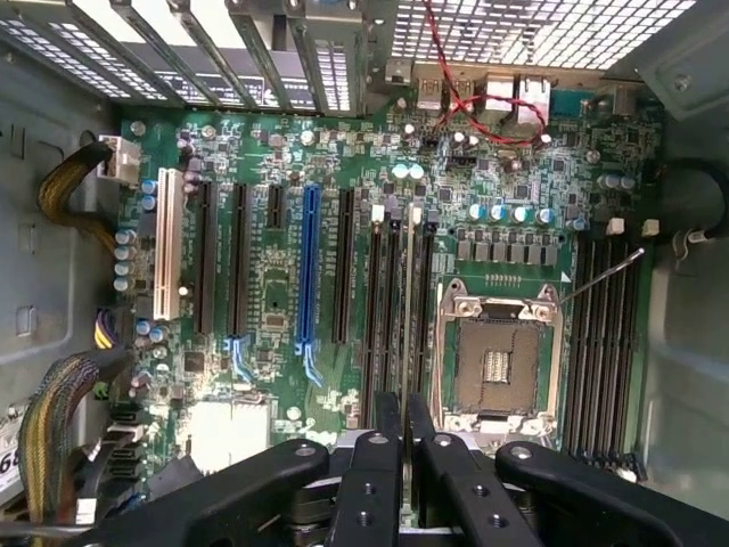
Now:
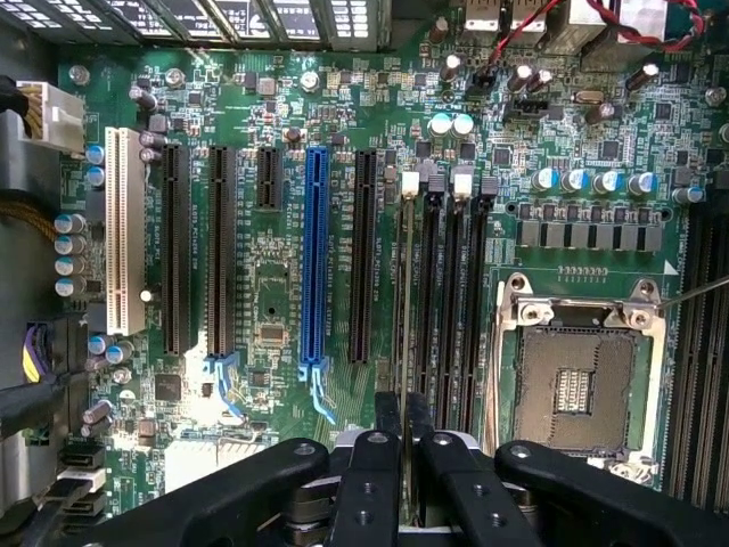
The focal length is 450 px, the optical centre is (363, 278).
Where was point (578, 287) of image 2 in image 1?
[499, 290]
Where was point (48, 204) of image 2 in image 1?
[109, 222]
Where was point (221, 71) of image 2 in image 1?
[242, 128]
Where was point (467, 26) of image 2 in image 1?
[419, 105]
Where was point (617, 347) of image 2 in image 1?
[528, 333]
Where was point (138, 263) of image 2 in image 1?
[177, 267]
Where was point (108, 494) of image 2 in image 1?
[144, 445]
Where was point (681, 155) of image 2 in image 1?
[571, 197]
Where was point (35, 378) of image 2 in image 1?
[108, 346]
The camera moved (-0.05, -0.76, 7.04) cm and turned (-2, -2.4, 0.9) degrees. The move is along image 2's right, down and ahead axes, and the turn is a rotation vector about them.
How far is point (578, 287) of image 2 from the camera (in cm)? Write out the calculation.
In image 1: (499, 290)
Lens distortion: small
Corrected for the turn = (499, 290) rotated by (2, 2.4, -0.9) degrees = (520, 272)
Disparity in x = 520 − 578 = -58 px
Pixels from centre = 520 − 363 = 157 px
Depth = (focal length × move right − pixels from centre × move ahead) / disparity = (450 × (-0.05) − 157 × 7.04) / (-58) = (-22.5 − 1105.28) / (-58) = -1127.78 / (-58) = 19.4 cm
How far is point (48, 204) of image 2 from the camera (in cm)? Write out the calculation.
In image 1: (109, 222)
Lens distortion: small
Corrected for the turn = (109, 222) rotated by (2, 2.4, -0.9) degrees = (131, 211)
Disparity in x = 131 − 48 = 83 px
Pixels from centre = 131 − 363 = -232 px
Depth = (focal length × move right − pixels from centre × move ahead) / disparity = (450 × (-0.05) − (-232) × 7.04) / 83 = (-22.5 − (-1633.28)) / 83 = 1610.78 / 83 = 19.4 cm
